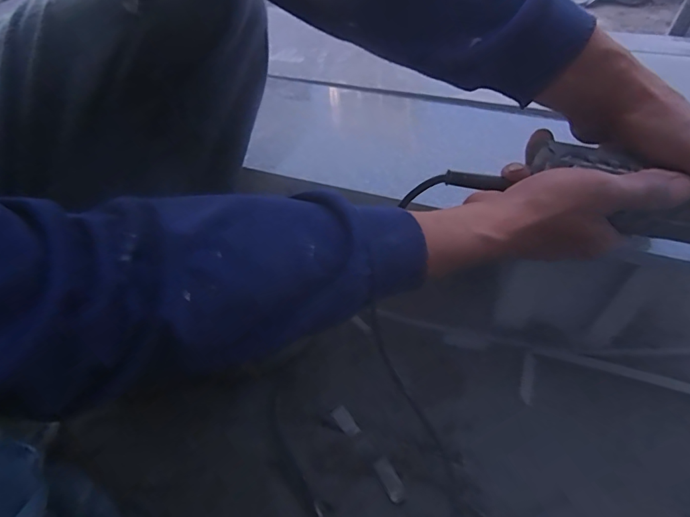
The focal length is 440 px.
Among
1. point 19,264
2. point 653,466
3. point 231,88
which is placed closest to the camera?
point 19,264

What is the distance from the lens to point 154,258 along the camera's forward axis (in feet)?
0.755

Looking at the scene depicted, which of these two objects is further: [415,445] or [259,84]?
[415,445]

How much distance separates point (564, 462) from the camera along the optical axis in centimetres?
48.5

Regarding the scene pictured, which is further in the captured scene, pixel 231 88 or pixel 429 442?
pixel 429 442

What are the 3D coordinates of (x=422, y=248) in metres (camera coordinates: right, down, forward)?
(0.049, -0.007, 0.276)

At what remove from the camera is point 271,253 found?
25.4cm

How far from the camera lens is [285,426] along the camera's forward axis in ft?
1.723

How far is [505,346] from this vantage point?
555 millimetres

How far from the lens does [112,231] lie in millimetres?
230

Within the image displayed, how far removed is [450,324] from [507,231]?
0.326m

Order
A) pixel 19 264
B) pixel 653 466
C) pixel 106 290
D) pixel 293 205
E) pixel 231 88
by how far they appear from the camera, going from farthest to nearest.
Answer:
pixel 653 466 > pixel 231 88 > pixel 293 205 > pixel 106 290 > pixel 19 264

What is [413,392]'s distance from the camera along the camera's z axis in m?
0.547

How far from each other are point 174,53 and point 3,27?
0.138 metres

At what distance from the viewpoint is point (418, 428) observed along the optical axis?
0.517 meters

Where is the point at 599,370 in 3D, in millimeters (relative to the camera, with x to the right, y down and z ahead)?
(307, 136, 530)

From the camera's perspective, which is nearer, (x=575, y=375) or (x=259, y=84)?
(x=259, y=84)

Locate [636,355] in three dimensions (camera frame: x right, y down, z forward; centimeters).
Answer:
(36.3, 12.1, 54.6)

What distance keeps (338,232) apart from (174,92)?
0.218 m

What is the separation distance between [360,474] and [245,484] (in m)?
0.131

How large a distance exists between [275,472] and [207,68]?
432 millimetres

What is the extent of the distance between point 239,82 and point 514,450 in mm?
488

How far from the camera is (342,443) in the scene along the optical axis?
516 millimetres
